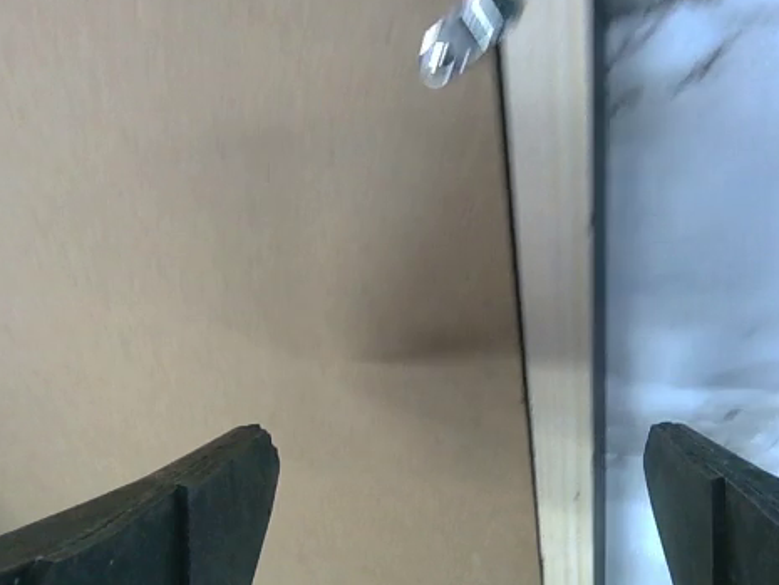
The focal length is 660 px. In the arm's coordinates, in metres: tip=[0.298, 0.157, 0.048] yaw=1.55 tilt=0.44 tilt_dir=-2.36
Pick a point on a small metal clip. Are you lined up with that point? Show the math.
Small metal clip: pixel (488, 10)
Where the gripper would land: (504, 361)
Offset right in the picture ≈ -0.003 m
Offset up in the picture ≈ 0.085 m
Picture right, in the arm's axes = (cos(yaw), sin(yaw)) = (cos(1.55), sin(1.55)) = (0.021, 1.000)
Picture up, in the arm's axes = (-sin(yaw), cos(yaw)) = (-1.000, 0.021)
Move = offset right × picture right + offset up × picture up = -0.003 × (0.021, 1.000) + 0.085 × (-1.000, 0.021) = (-0.085, -0.001) m
Goal = tip + move = (0.298, 0.157) + (-0.085, -0.001) = (0.213, 0.156) m
Distance to move = √((-0.085)² + (-0.001)²) = 0.085 m
Lined up (within 0.02 m)? 0.085 ≥ 0.02, so no
